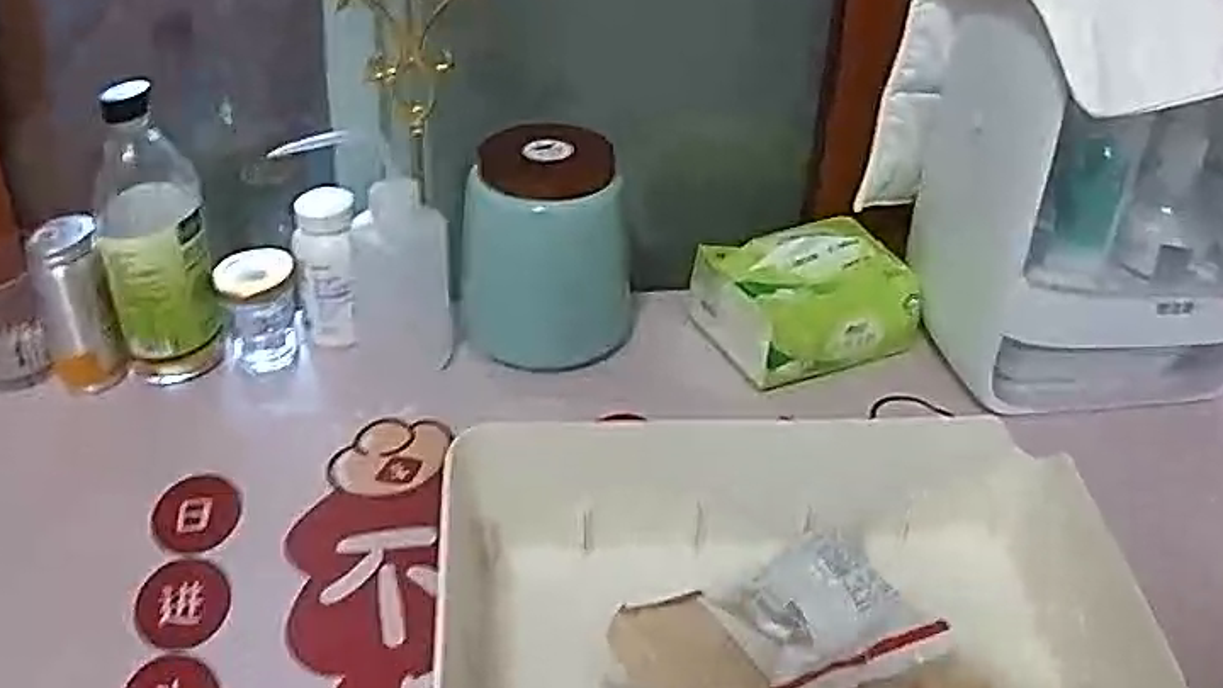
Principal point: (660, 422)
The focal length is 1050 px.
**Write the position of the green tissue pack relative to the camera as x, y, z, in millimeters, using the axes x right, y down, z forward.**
(90, -81, 642)

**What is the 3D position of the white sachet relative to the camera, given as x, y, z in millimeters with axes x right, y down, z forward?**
(80, 79, 463)

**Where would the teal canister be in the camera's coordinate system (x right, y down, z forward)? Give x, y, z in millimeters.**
(-68, -112, 606)

